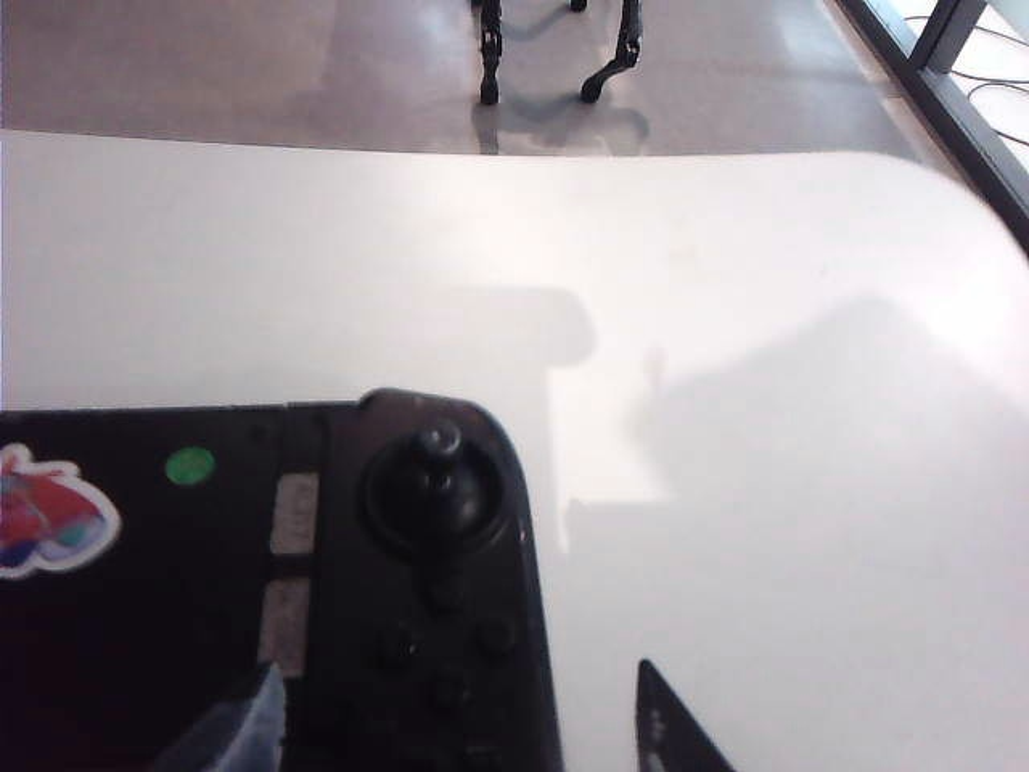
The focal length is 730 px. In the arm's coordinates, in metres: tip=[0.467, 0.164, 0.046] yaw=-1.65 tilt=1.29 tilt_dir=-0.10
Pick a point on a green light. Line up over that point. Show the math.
Green light: at (190, 465)
Spot straight below the gripper: (454, 758)
Gap right in the image ≈ -0.064 m
Gap up in the image ≈ 0.059 m
Image right, in the arm's axes = (cos(yaw), sin(yaw)) = (cos(-1.65), sin(-1.65)) = (-0.079, -0.997)
Image up, in the arm's axes = (-sin(yaw), cos(yaw)) = (0.997, -0.079)
Move = gap right · image right + gap up · image up = -0.064 · (-0.079, -0.997) + 0.059 · (0.997, -0.079) = (0.064, 0.059) m
New position = tip + move = (0.467, 0.164) + (0.064, 0.059) = (0.531, 0.223) m
Length of the move = √(0.064² + 0.059²) = 0.087 m
Lined up already (within 0.02 m)? 0.087 ≥ 0.02, so no
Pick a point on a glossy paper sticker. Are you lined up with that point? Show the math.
Glossy paper sticker: at (58, 521)
Spot straight below the gripper: (454, 758)
Gap right in the image ≈ -0.086 m
Gap up in the image ≈ 0.043 m
Image right, in the arm's axes = (cos(yaw), sin(yaw)) = (cos(-1.65), sin(-1.65)) = (-0.079, -0.997)
Image up, in the arm's axes = (-sin(yaw), cos(yaw)) = (0.997, -0.079)
Move = gap right · image right + gap up · image up = -0.086 · (-0.079, -0.997) + 0.043 · (0.997, -0.079) = (0.050, 0.082) m
New position = tip + move = (0.467, 0.164) + (0.050, 0.082) = (0.517, 0.246) m
Length of the move = √(0.050² + 0.082²) = 0.096 m
Lined up (within 0.02 m)? 0.096 ≥ 0.02, so no
